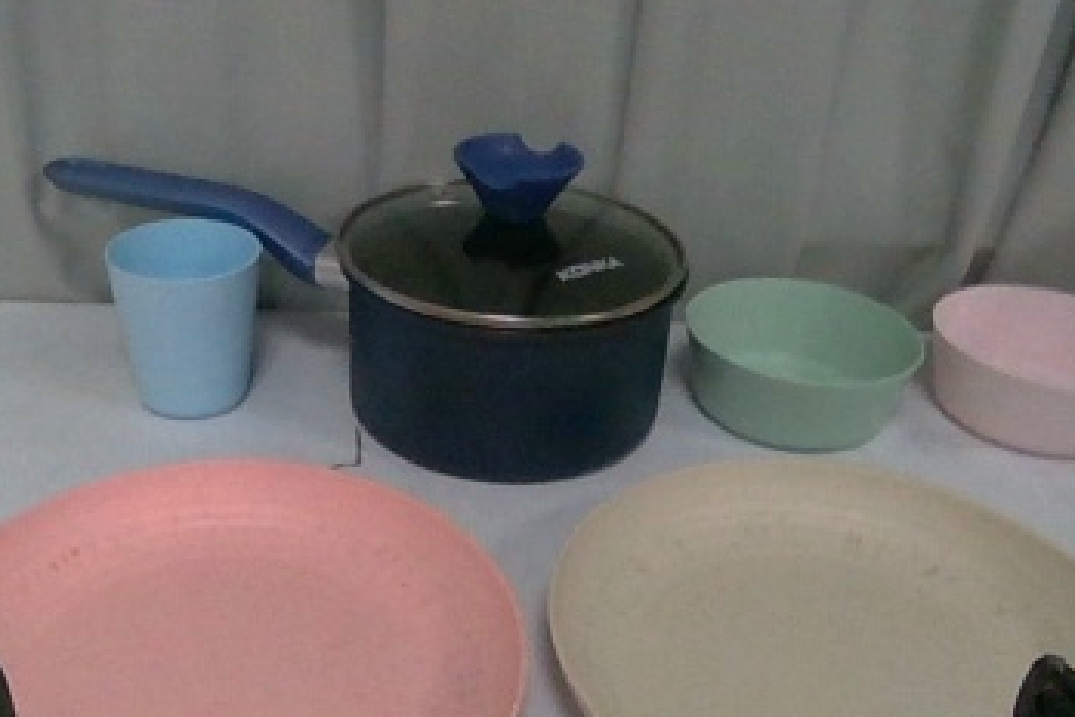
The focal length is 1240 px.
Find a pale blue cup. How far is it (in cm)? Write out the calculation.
Location: (180, 273)
Endpoints: (183, 220), (183, 415)
Size in pixels = 415 - 220 = 195 px
True size: about 10.0 cm
Distance from the camera = focal length * true size / size in pixels = 1240 * 10.0 / 195 = 63.6 cm
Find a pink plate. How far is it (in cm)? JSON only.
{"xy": [264, 659], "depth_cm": 46.9}
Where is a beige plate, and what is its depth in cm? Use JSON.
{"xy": [798, 644], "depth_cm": 48.0}
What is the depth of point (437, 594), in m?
0.49
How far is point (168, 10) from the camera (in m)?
0.61
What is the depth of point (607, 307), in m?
0.55
